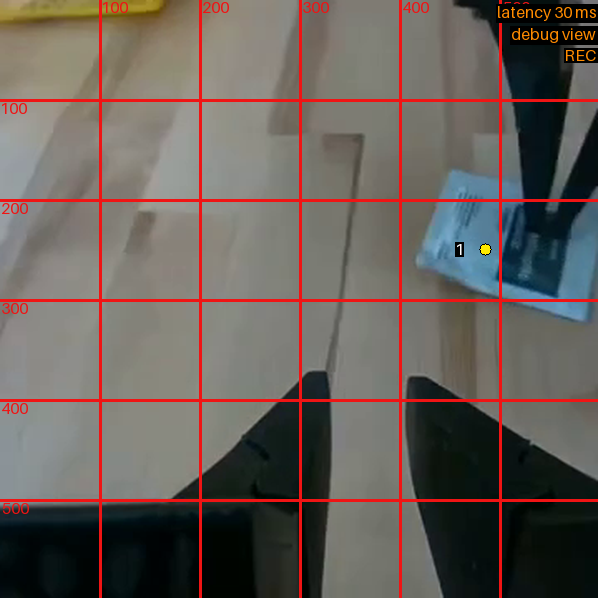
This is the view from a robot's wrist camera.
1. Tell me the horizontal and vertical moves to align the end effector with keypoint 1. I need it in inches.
1.8 in to the right, 0.4 in up
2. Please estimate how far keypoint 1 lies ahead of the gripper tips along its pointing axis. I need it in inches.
approximately 3.3 in
